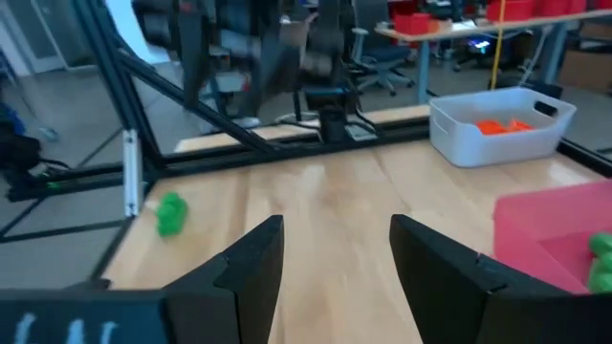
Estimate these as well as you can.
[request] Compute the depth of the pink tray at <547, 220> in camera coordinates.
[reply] ~344mm
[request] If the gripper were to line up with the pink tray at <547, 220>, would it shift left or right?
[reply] right
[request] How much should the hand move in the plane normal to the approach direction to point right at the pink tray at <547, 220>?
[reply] 258mm to the right and 114mm down
